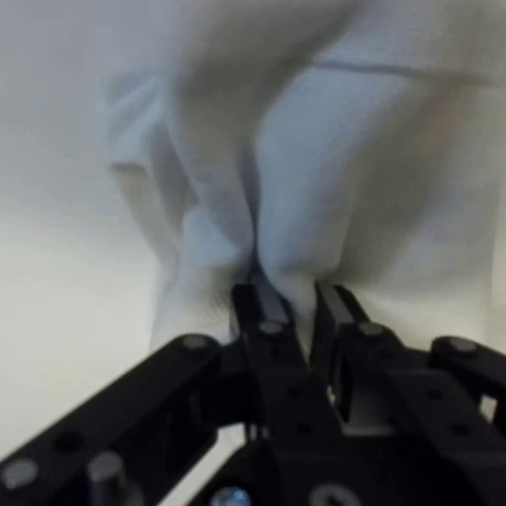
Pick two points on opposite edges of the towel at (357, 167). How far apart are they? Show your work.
True size ≈ 12.3 cm
Opposite edges: (110, 167), (502, 167)
Size in pixels = 502 - 110 = 392 px
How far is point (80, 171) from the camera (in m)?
0.173
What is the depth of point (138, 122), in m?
0.167
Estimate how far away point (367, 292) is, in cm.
17.3
